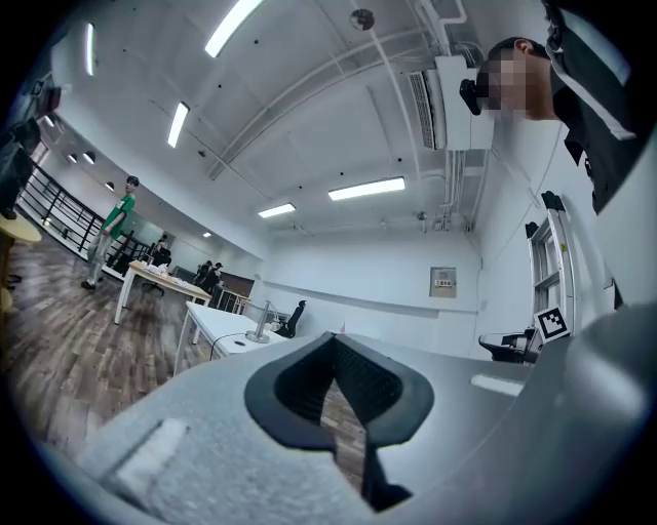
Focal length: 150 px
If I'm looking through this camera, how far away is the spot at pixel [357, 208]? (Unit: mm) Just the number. 3333
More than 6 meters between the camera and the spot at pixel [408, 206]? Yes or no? no
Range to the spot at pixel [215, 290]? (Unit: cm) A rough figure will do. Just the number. 514
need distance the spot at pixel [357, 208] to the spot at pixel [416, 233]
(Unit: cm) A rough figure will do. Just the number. 138
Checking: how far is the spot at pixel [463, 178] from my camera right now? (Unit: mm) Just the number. 1822
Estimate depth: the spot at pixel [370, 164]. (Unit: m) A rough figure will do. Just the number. 2.34
